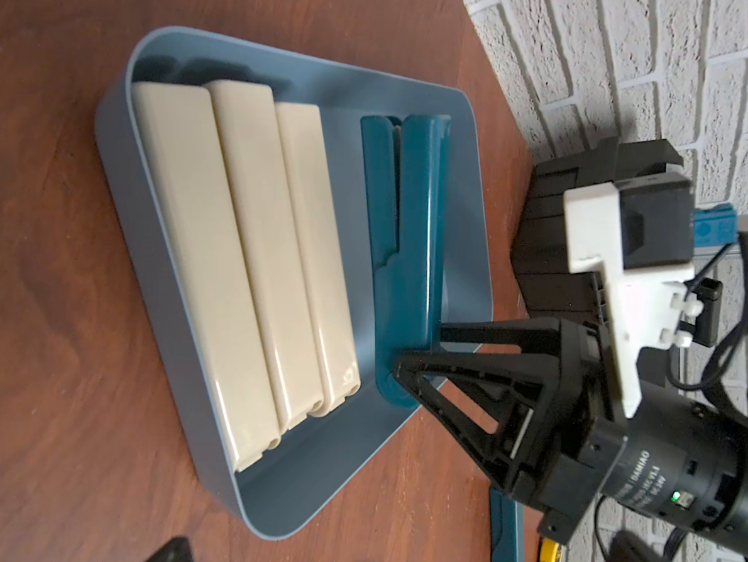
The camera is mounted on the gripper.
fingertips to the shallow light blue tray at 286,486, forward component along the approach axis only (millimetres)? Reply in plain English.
In the gripper's forward direction, the gap from the tips to the shallow light blue tray at 286,486 measures 87 millimetres.

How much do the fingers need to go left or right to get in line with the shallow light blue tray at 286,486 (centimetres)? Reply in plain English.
Lining my fingers up with the shallow light blue tray at 286,486 takes a sideways move of 6.0 centimetres left.

